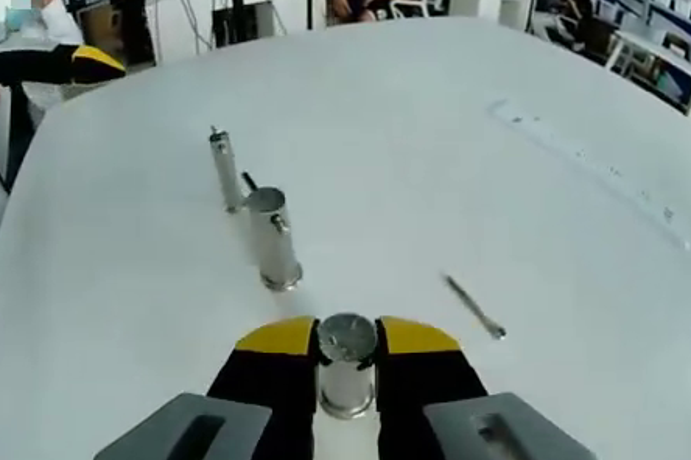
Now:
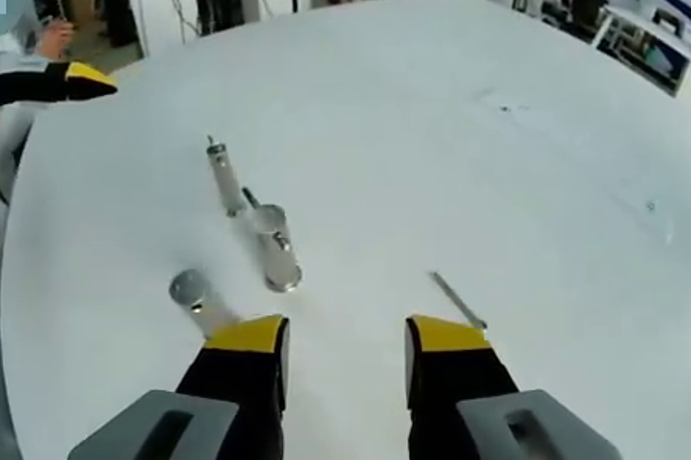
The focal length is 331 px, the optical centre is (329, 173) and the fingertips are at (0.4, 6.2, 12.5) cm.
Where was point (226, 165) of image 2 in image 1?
[227, 153]
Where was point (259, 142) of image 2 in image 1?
[265, 141]
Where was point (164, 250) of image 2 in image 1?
[161, 244]
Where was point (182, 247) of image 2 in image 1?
[180, 241]
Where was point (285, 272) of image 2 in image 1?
[285, 271]
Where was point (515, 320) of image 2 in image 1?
[533, 327]
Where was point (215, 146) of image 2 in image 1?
[217, 134]
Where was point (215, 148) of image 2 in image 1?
[217, 136]
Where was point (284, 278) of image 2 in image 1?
[283, 277]
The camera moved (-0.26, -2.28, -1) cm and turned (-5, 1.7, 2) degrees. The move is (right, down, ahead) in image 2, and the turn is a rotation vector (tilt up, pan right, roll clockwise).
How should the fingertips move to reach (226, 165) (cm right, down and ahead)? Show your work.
Match in image 1: (227, 153)
Lens distortion: small
With the camera's turn undone = (227, 153) rotated by (5, -1.7, -2) degrees = (214, 127)
Disparity in y = 127 - 165 = -38 px
Pixels from centre = 127 - 173 = -46 px
Depth = (focal length * move down - pixels from centre * move ahead) / disparity = (331 * (-2.28) - (-46) * (-1)) / (-38) = (-754.68 - 46) / (-38) = -800.68 / (-38) = 21.1 cm
Right of the camera ≈ -6.8 cm
Down from the camera ≈ -0.5 cm
From the fingertips = (right, down, depth) - fingertips = (-6.8, -0.5, 21.1) - (0.4, 6.2, 12.5) = (-7.2, -6.7, 8.6) cm
Between the fingers? no
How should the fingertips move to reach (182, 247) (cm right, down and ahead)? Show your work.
Match in image 1: (180, 241)
Lens distortion: noticeable, but triangulation still works here
With the camera's turn undone = (180, 241) rotated by (5, -1.7, -2) degrees = (172, 217)
Disparity in y = 217 - 247 = -30 px
Pixels from centre = 217 - 173 = 44 px
Depth = (focal length * move down - pixels from centre * move ahead) / disparity = (331 * (-2.28) - 44 * (-1)) / (-30) = (-754.68 - (-44)) / (-30) = -710.68 / (-30) = 23.7 cm
Right of the camera ≈ -11.5 cm
Down from the camera ≈ 5.9 cm
From the fingertips = (right, down, depth) - fingertips = (-11.5, 5.9, 23.7) - (0.4, 6.2, 12.5) = (-11.9, -0.3, 11.2) cm
Between the fingers? no
